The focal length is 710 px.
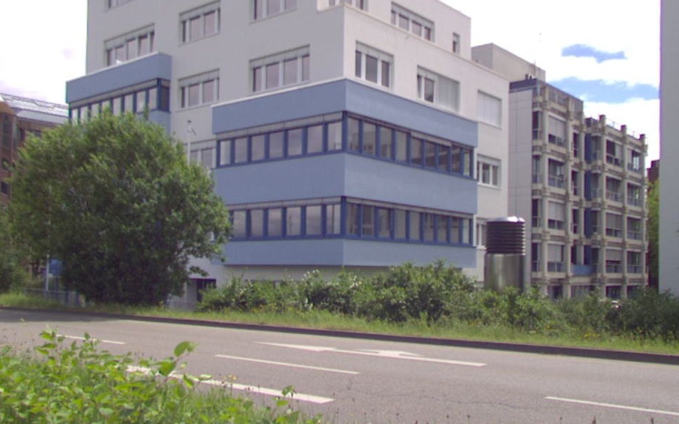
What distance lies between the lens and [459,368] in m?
9.92

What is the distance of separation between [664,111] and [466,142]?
1256 centimetres

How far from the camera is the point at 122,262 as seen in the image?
20947mm

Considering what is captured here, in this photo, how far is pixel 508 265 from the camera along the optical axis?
76.8 ft

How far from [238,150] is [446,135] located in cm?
1099

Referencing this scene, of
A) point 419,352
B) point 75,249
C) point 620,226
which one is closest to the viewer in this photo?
point 419,352

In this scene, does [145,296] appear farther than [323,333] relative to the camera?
Yes

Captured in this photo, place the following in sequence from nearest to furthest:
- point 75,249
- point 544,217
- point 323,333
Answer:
point 323,333
point 75,249
point 544,217

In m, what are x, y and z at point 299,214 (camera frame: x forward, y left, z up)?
(34.07, 1.95, -0.13)

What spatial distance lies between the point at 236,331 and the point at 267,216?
18.3 meters

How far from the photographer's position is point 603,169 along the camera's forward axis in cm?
6850

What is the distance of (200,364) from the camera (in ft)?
34.3

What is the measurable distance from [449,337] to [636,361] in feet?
11.2

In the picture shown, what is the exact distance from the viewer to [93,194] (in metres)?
20.9

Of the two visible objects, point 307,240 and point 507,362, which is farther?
point 307,240

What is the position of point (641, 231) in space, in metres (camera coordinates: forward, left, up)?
(77.54, -32.86, -2.10)

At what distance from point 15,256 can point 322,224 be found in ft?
41.4

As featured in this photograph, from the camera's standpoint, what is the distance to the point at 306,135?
1292 inches

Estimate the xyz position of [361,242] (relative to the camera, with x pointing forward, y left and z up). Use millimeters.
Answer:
(31599, -991, -1332)

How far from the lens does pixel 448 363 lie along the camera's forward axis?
1038 centimetres

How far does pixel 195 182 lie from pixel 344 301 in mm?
6111

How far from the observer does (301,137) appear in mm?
32889

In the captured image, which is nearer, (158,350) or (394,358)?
(394,358)
